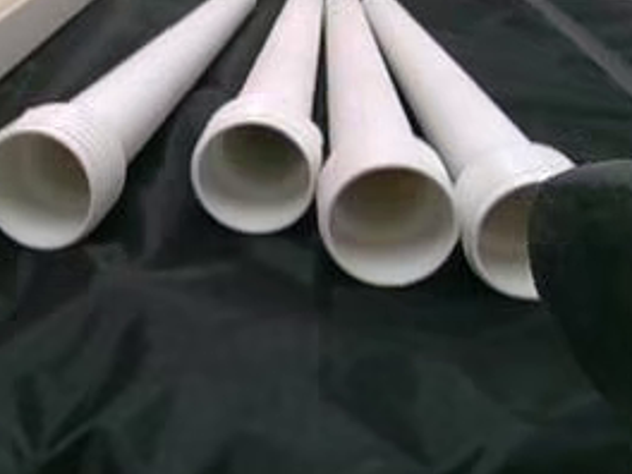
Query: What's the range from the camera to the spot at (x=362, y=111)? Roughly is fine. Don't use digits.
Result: Three hundred nineteen millimetres
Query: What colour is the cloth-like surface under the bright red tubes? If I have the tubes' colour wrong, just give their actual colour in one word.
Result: White
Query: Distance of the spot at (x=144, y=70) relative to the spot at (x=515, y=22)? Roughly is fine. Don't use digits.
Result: Two hundred sixty-nine millimetres
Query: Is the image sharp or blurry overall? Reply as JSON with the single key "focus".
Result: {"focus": "blurry"}
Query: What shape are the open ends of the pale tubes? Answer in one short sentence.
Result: The open ends are round.
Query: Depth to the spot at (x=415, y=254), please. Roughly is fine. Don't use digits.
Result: Two hundred ninety-one millimetres
